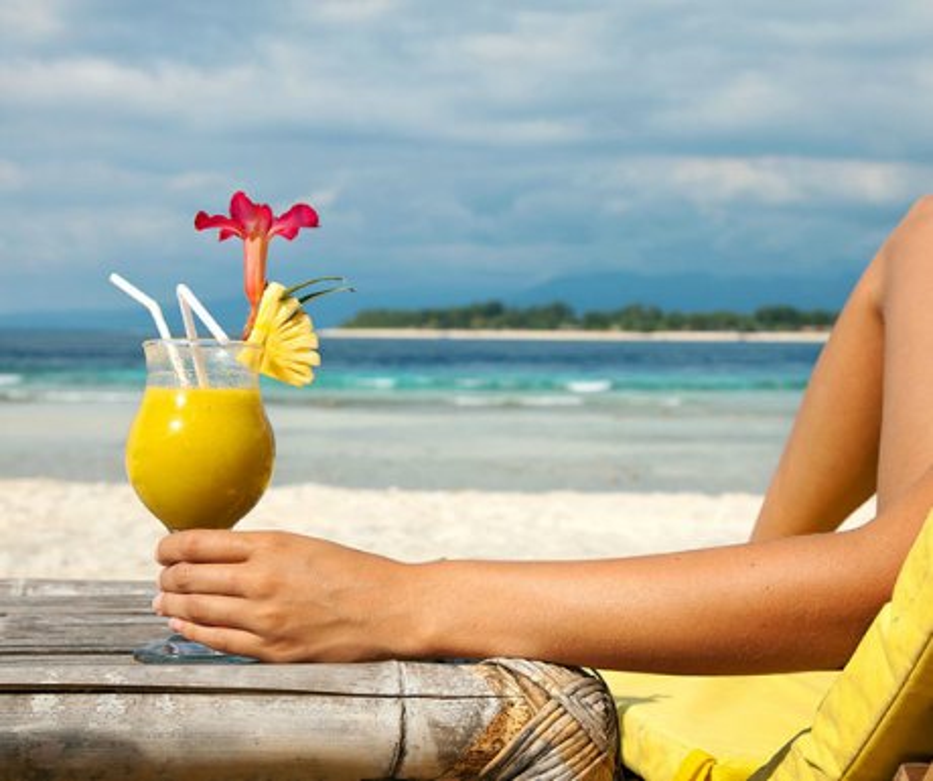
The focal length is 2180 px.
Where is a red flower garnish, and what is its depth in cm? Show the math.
Pixel: (256, 238)
Opposite edges: (244, 337), (262, 203)
Apparent size = √((262 − 244)² + (337 − 203)²) = 135 px
Real size ≈ 7.7 cm
Distance from the camera = focal length × real size ÷ apparent size = 2180 × 7.7 ÷ 135 = 124.3 cm
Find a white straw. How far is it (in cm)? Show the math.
Pixel: (155, 317)
Opposite edges: (118, 274), (187, 382)
Apparent size = √((187 − 118)² + (382 − 274)²) = 128 px
Real size ≈ 7.6 cm
Distance from the camera = focal length × real size ÷ apparent size = 2180 × 7.6 ÷ 128 = 129.4 cm
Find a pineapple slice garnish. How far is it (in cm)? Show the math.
Pixel: (282, 339)
Opposite edges: (270, 282), (293, 384)
Apparent size = √((293 − 270)² + (384 − 282)²) = 105 px
Real size ≈ 6.1 cm
Distance from the camera = focal length × real size ÷ apparent size = 2180 × 6.1 ÷ 105 = 126.6 cm
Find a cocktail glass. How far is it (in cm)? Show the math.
Pixel: (199, 453)
Opposite edges: (187, 660), (203, 343)
Apparent size = √((203 − 187)² + (660 − 343)²) = 317 px
Real size ≈ 18.9 cm
Distance from the camera = focal length × real size ÷ apparent size = 2180 × 18.9 ÷ 317 = 130.0 cm
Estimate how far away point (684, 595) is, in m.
1.210
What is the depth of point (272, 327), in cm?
127.2
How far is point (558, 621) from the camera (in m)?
1.217
